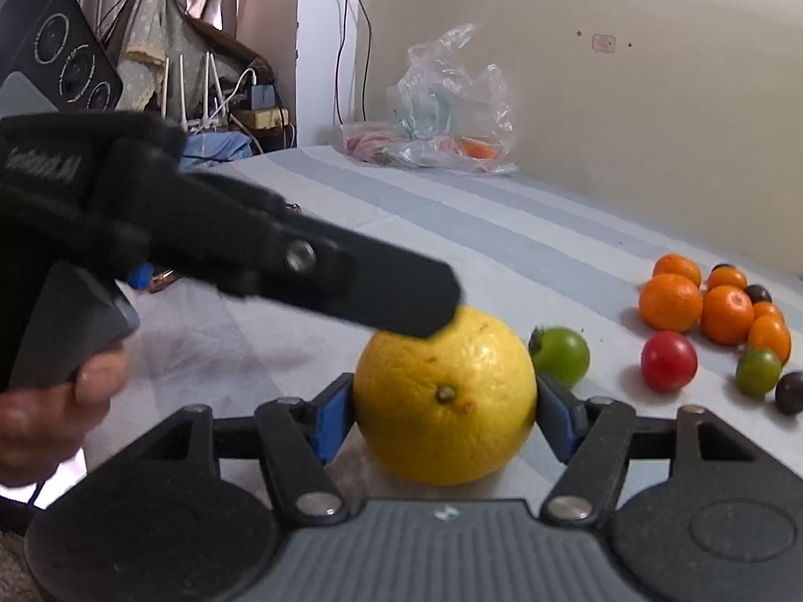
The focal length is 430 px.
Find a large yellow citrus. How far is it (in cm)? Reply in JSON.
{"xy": [446, 408], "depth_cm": 10.5}
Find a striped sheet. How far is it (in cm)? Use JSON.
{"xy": [534, 253], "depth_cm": 33.4}
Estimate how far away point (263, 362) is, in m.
0.20
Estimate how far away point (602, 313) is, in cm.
25.6
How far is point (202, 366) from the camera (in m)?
0.19
